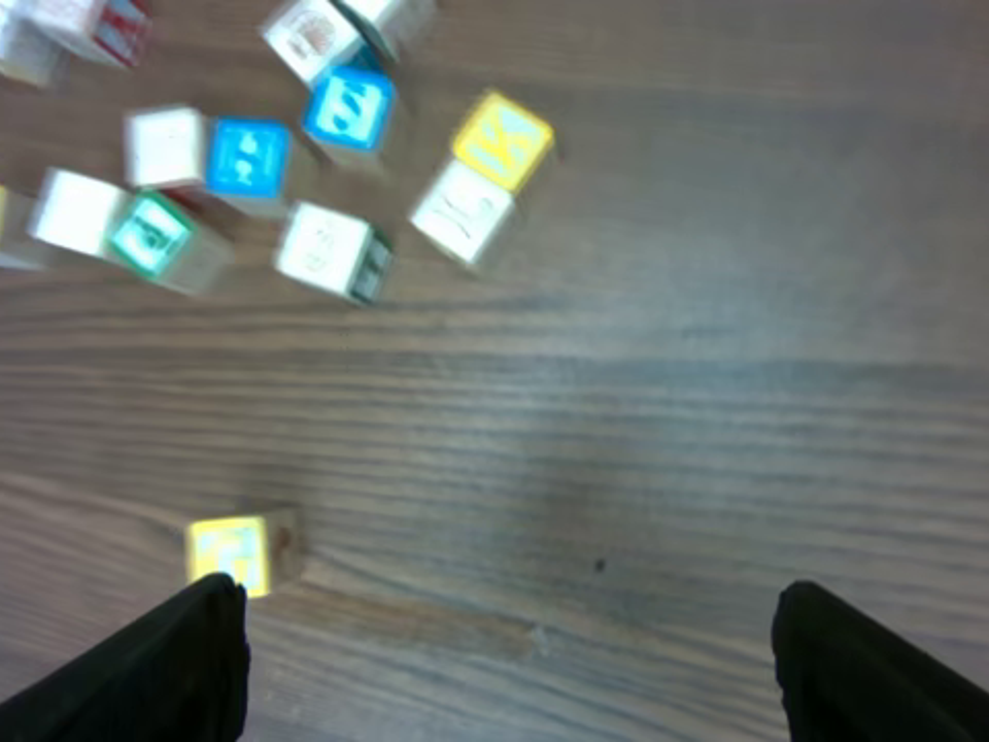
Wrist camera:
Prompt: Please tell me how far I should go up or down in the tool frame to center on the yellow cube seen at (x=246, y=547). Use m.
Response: Down: 0.094 meters.

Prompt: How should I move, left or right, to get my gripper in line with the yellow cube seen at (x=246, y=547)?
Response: Left.

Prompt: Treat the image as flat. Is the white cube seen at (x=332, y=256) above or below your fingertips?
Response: Above.

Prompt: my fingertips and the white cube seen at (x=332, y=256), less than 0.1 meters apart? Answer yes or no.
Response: No.

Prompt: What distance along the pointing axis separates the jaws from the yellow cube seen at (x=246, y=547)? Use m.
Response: Roughly 0.127 meters.

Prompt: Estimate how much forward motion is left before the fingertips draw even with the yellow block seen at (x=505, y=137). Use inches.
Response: Roughly 7.7 inches.

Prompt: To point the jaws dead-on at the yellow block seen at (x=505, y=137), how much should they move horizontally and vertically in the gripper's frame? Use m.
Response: Left: 0.009 meters / up: 0.046 meters.

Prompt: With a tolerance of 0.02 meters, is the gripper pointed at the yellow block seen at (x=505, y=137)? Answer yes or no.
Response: No.

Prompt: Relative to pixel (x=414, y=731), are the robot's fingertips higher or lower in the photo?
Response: Higher.

